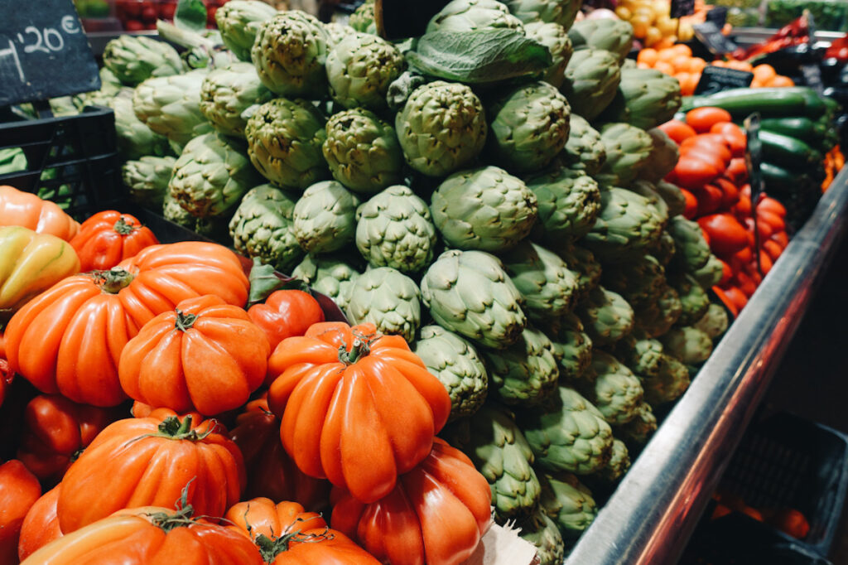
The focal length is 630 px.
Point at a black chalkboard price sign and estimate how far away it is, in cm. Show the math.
Position in the image: (721, 79)
Edges: (698, 82), (753, 76)
Apparent size = √((753 - 698)² + (82 - 76)²) = 55 px
True size ≈ 11.1 cm
Distance from the camera = focal length · true size / apparent size = 630 · 11.1 / 55 = 127.1 cm
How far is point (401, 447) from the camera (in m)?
0.427
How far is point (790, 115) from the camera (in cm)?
118.0
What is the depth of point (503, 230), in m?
0.569
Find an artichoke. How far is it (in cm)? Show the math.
Position in the image: (498, 459)
Edges: (474, 413), (529, 513)
Apparent size = √((529 - 474)² + (513 - 413)²) = 114 px
True size ≈ 10.3 cm
Distance from the camera = focal length · true size / apparent size = 630 · 10.3 / 114 = 56.9 cm
